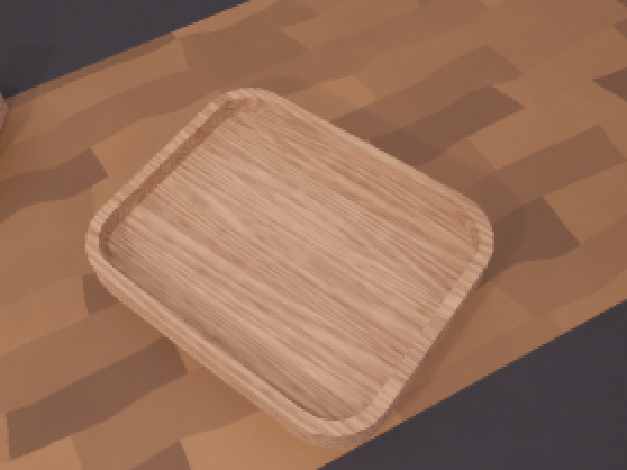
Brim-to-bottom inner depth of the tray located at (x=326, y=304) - 0.015m
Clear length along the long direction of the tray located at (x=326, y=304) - 0.176m
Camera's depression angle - 59 deg
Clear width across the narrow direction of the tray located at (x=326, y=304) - 0.141m
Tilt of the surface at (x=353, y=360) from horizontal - 0 deg
